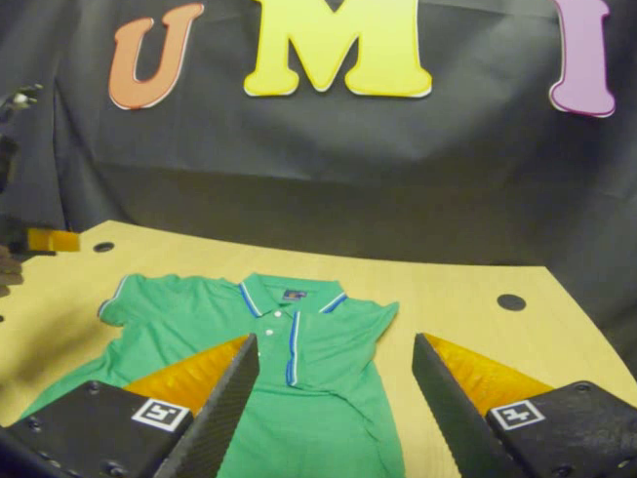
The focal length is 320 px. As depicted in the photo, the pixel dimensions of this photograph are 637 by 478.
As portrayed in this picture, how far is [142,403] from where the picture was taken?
74 millimetres

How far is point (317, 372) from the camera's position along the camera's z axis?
34.0 cm

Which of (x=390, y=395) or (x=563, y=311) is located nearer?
(x=390, y=395)

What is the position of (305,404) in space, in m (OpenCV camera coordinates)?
(-0.017, 0.211, 0.304)

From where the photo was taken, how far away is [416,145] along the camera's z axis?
48.7 cm

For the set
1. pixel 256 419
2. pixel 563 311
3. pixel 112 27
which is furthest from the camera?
pixel 112 27

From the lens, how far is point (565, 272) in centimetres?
51.9

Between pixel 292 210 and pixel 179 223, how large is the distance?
29.6 centimetres

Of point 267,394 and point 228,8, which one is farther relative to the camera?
point 228,8

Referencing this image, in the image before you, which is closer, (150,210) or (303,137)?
(303,137)

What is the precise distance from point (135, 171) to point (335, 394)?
26.73 inches

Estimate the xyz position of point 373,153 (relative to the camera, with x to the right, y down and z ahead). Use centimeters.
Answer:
(9.4, -16.5, 51.2)

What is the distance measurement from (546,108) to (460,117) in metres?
0.165

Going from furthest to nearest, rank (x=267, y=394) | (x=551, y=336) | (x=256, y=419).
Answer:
(x=551, y=336)
(x=267, y=394)
(x=256, y=419)

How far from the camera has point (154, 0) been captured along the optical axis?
18.74 inches

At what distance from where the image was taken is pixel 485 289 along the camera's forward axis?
0.505 metres

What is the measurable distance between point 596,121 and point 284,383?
2.240 feet

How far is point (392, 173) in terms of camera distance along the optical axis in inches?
20.48

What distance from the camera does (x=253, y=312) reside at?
44.6cm

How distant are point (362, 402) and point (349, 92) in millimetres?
524

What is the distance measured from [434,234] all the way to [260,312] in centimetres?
35.6

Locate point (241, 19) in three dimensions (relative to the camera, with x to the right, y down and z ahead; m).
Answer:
(-0.166, -0.491, 0.464)

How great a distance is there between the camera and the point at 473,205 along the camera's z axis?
51.7 centimetres
